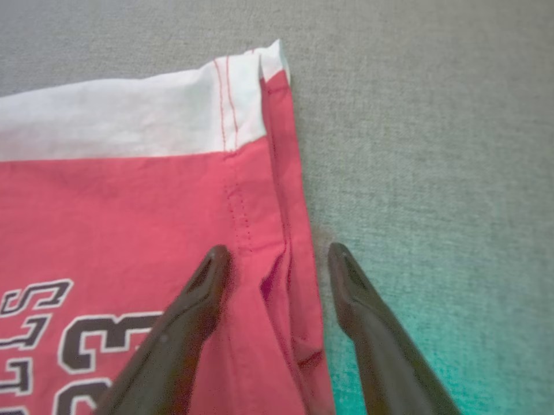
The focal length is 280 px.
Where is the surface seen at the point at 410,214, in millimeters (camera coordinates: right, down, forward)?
(47, 3, 101)

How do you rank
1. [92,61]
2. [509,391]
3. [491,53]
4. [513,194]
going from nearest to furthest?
[509,391] → [513,194] → [491,53] → [92,61]

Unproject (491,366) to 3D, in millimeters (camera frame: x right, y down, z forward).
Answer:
(65, 48, 81)

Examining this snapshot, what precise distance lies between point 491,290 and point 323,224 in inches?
2.28

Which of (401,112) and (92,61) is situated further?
(92,61)

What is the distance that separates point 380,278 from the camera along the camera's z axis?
0.093 m

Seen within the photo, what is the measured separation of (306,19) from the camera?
6.03 inches

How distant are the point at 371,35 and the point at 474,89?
0.054 metres

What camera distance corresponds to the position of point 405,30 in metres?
0.143

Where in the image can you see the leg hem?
(296, 191)

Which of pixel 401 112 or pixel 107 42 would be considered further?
pixel 107 42

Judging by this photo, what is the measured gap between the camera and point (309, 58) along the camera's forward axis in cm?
13.8

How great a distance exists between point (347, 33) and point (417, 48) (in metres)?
0.033

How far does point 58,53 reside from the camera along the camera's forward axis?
165 millimetres

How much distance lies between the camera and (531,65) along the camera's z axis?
0.417ft

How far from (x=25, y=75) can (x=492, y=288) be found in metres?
0.245

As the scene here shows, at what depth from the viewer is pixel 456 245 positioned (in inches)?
3.75

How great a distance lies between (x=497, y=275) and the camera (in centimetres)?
9.1
